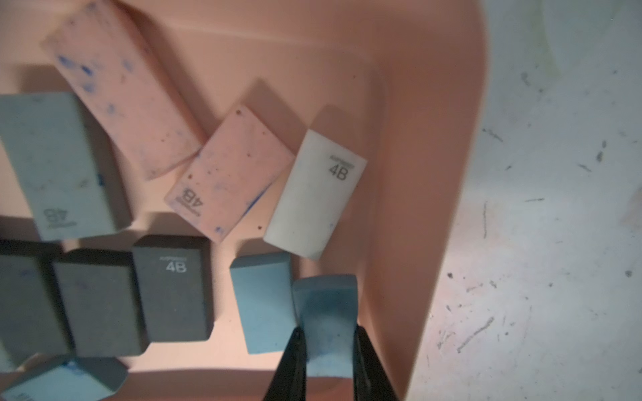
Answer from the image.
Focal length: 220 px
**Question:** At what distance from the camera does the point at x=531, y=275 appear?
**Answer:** 0.124 meters

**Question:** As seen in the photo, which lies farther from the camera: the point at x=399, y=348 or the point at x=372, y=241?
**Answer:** the point at x=372, y=241

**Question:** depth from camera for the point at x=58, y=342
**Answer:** 0.095 meters

